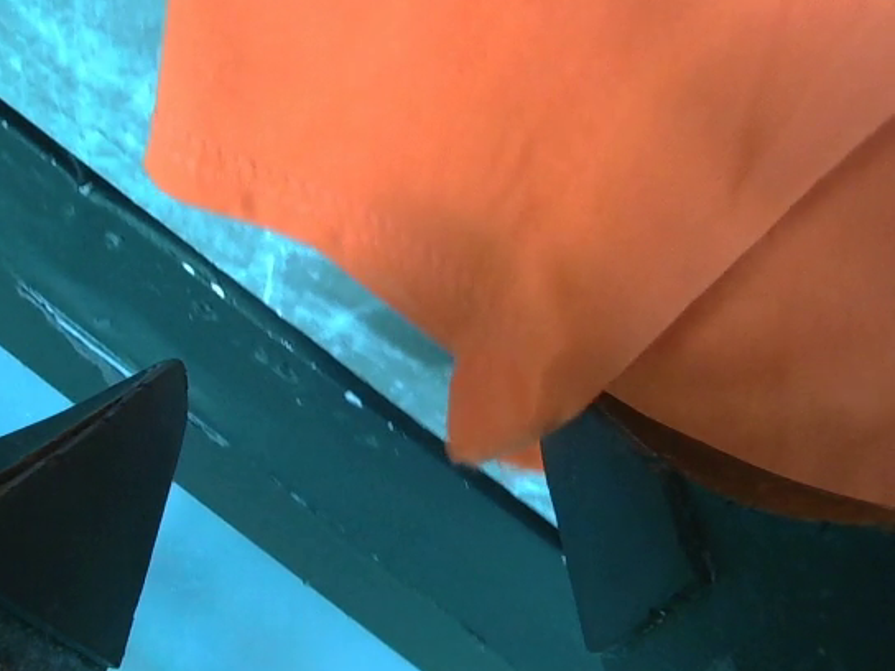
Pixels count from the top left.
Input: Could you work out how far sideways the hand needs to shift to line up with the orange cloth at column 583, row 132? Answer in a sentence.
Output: The TCP must translate sideways to align with the orange cloth, by 4 centimeters right.
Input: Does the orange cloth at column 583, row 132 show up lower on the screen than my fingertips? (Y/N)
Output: N.
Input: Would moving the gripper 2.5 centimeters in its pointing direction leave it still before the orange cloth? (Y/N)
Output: N
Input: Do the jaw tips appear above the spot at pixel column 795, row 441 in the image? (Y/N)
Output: Y.
